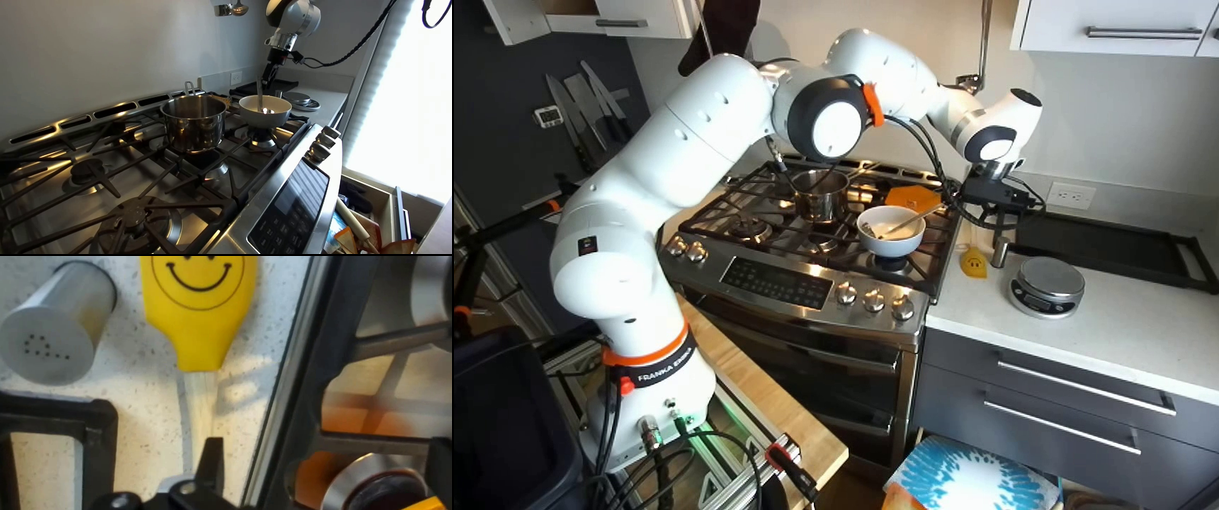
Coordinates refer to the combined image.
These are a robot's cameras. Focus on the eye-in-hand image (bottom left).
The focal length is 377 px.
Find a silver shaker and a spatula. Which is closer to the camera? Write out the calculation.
Silver shaker: at (56, 325), depth ≈ 13.6 cm
Spatula: at (200, 299), depth ≈ 20.6 cm
Comparison: 13.6 < 20.6
Closer: silver shaker
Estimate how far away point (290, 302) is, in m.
0.232
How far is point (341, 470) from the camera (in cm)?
33.9
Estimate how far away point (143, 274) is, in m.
0.198
